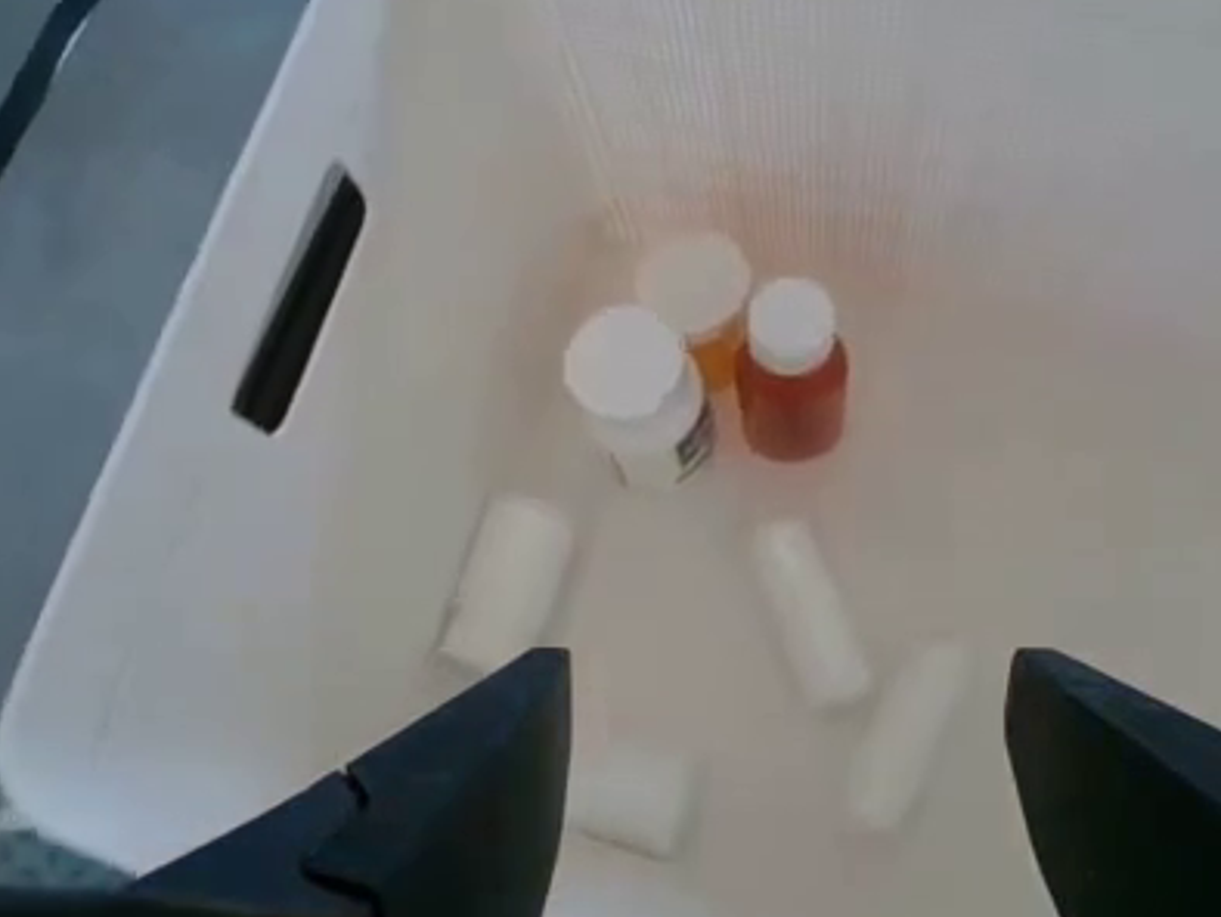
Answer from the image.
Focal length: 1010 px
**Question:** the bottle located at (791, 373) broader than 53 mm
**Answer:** Nope.

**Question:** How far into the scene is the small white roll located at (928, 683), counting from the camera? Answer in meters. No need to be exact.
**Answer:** Looking through the camera, the small white roll located at (928, 683) is about 0.40 m away.

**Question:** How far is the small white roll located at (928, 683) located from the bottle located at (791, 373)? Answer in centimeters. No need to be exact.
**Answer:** The actual distance between the small white roll located at (928, 683) and the bottle located at (791, 373) is close to 14 cm.

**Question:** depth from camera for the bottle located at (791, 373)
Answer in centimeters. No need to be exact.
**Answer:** The bottle located at (791, 373) has a depth from the camera of 35 cm.

